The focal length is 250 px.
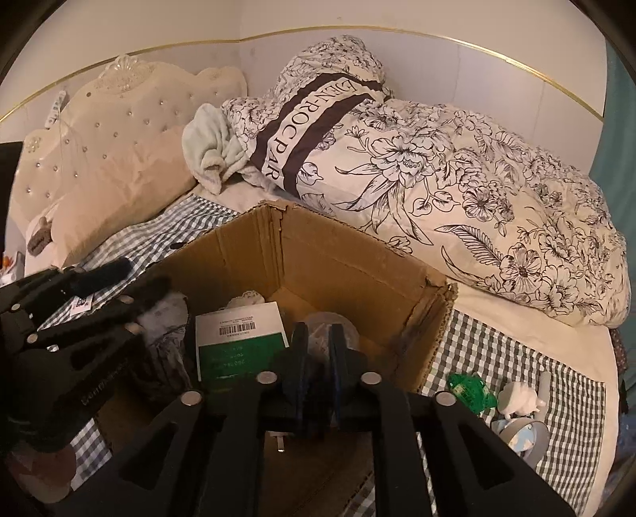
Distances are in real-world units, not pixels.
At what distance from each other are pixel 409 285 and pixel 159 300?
0.237 m

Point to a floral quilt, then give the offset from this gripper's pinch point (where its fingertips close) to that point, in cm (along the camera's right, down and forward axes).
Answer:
[477, 191], offset (27.7, -16.9, 21.9)

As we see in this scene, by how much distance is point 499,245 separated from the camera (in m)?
0.336

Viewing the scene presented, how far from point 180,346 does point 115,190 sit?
50.8 centimetres

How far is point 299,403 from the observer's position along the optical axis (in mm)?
72

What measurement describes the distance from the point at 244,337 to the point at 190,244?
105 mm

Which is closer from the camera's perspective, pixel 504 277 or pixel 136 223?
pixel 504 277

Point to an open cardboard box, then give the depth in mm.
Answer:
[318,255], 288 mm

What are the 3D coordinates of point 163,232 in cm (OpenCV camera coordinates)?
(-34.0, -7.8, 46.4)

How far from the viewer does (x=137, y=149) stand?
0.529m

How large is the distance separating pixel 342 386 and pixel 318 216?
205mm

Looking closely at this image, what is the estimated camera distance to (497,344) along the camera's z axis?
302mm

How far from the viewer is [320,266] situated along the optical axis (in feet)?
0.968

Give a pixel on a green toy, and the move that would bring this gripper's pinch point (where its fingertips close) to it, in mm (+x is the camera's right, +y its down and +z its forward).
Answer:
(471, 392), offset (187, 116, 99)

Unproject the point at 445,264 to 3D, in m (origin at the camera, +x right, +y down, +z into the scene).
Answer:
(0.219, -0.005, 0.383)

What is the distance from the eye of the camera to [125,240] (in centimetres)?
41.1

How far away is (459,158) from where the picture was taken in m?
0.374

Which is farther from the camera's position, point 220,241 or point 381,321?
point 381,321

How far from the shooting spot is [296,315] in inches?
13.30

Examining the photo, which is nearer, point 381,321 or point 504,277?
point 381,321

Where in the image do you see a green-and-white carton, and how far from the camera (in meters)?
(238, 330), 0.227 meters

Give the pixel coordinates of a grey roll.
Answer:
[520, 434]
